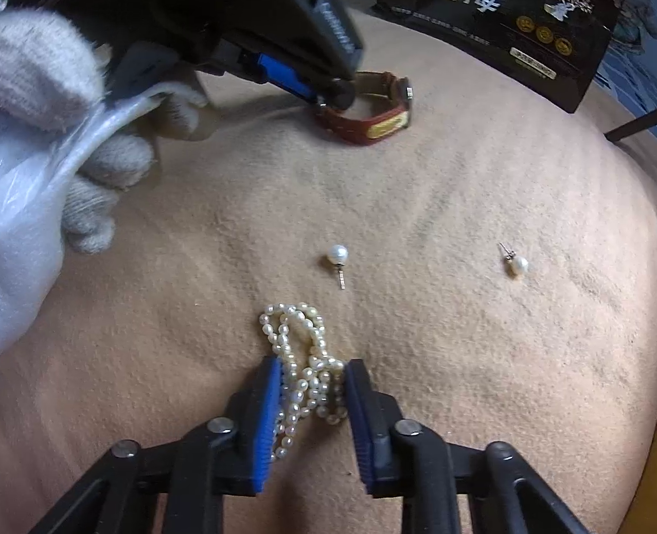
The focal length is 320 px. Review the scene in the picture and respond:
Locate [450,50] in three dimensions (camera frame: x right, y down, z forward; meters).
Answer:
(0.118, -0.205, 0.231)

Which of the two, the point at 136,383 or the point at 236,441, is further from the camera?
the point at 136,383

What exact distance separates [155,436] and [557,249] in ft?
0.726

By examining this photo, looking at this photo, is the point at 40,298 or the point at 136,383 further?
the point at 136,383

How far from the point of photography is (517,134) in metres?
0.182

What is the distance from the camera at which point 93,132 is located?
6.6cm

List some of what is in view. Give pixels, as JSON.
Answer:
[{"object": "white pearl necklace", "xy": [301, 365]}, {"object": "watch", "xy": [378, 107]}]

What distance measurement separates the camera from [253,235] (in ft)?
0.468

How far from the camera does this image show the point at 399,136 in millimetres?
173

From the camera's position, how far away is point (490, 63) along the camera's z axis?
0.228 metres

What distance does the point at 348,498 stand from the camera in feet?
0.317

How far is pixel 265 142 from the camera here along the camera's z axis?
0.169m

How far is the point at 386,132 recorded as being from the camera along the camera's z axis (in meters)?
0.165

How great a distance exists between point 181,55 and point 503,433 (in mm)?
193

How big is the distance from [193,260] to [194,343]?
0.130 feet

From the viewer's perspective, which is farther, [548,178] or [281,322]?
[548,178]

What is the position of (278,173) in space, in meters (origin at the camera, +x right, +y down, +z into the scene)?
(-0.026, -0.049, 0.159)
